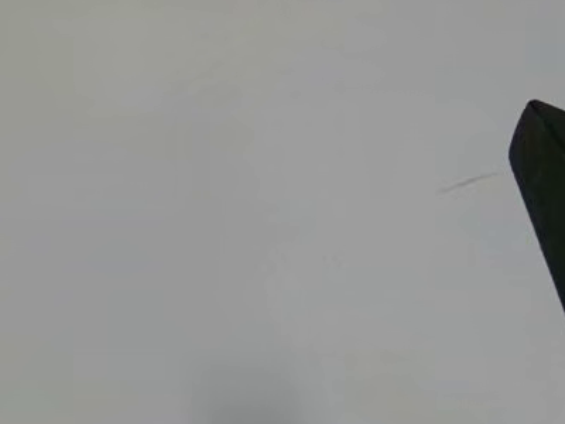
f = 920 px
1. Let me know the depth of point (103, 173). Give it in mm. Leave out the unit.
267
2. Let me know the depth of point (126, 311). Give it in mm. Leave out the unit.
233
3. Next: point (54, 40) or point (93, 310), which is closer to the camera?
point (93, 310)
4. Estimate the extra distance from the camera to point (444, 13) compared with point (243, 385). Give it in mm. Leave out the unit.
130
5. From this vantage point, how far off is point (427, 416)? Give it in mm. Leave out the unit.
227
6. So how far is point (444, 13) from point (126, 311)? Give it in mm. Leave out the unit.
183
